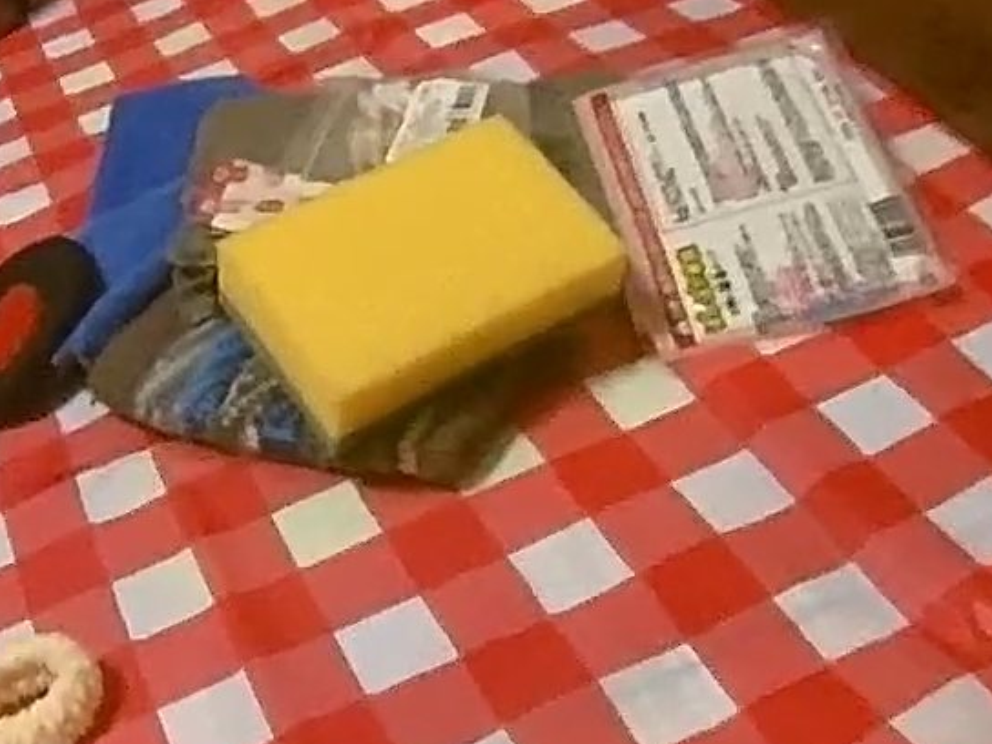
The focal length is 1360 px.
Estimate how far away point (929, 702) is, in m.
0.33
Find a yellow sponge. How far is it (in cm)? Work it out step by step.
Pixel: (429, 267)
Endpoints: (262, 350), (569, 185)
Span in the image = sqrt((569 - 262)**2 + (350 - 185)**2) = 349 px
Real span ~ 11.1 cm
Depth = focal length * real span / span in the image = 1360 * 11.1 / 349 = 43.3 cm
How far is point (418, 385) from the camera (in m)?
0.40
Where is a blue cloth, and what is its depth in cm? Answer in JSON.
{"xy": [155, 126], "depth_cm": 55.4}
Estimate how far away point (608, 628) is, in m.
0.36
